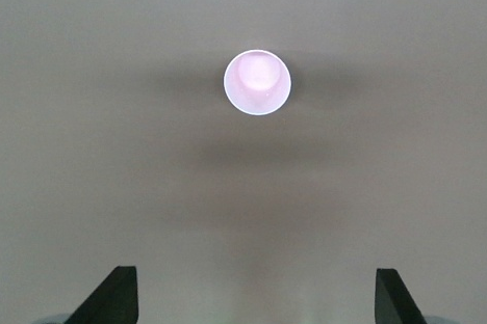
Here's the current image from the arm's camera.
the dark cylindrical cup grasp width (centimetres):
not found
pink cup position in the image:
(258, 81)
